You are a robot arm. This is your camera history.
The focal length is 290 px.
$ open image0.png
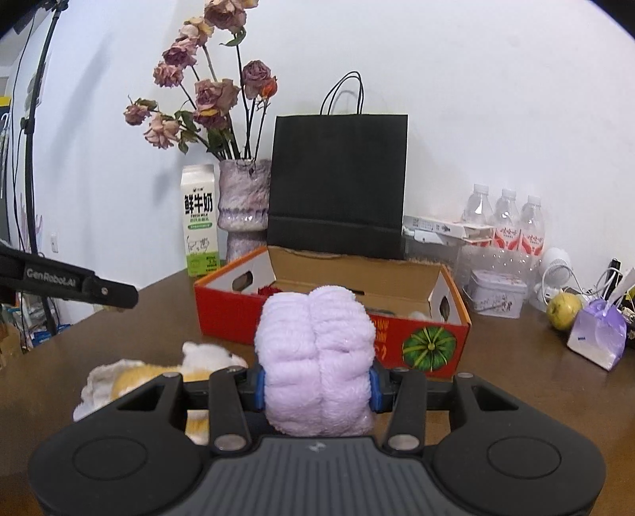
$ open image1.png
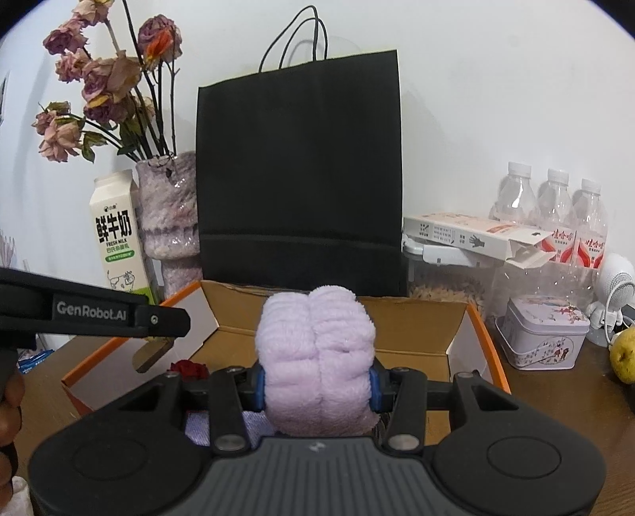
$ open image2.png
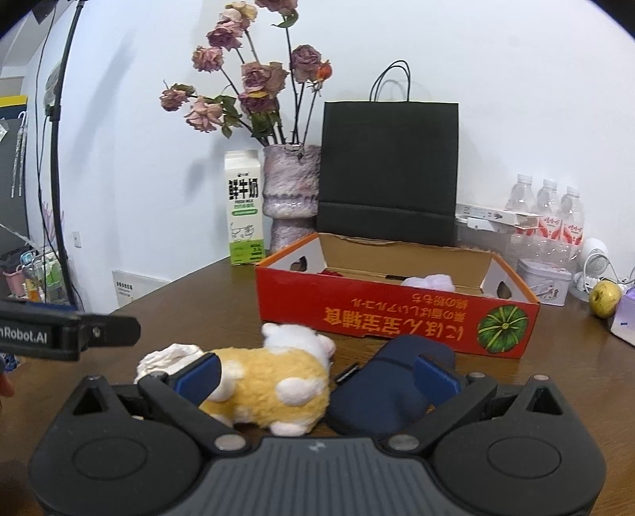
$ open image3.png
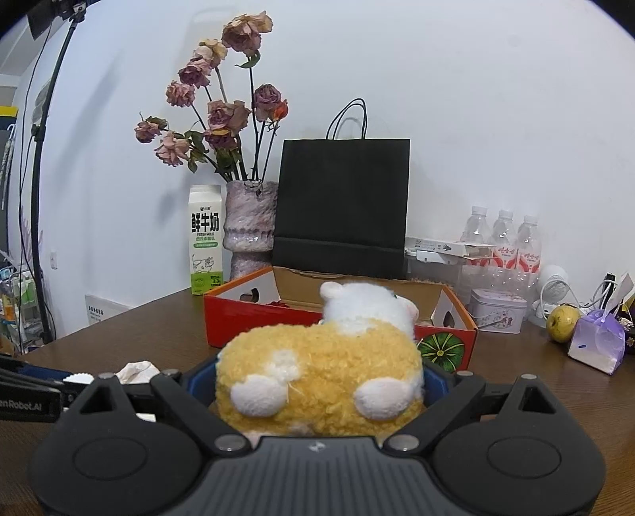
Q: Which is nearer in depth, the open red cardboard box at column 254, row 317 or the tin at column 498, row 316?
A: The open red cardboard box.
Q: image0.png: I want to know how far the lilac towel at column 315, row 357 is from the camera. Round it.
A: 0.11 meters.
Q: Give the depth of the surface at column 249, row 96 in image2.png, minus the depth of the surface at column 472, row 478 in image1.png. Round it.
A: 0.37 meters.
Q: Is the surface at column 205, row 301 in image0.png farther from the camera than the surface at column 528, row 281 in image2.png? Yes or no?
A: No.
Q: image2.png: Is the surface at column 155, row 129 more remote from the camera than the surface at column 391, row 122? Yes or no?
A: Yes.
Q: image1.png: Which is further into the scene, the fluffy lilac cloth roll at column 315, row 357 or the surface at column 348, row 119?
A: The surface at column 348, row 119.
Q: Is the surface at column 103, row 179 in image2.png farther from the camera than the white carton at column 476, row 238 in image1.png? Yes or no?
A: Yes.
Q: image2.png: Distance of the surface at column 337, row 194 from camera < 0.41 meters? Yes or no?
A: No.
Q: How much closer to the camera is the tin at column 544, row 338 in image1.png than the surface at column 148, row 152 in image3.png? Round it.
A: 0.51 meters.
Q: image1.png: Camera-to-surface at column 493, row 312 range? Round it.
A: 0.34 meters.
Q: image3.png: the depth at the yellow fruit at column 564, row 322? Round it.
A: 0.38 meters.
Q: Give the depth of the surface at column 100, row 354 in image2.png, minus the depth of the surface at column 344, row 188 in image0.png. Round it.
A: -0.22 meters.
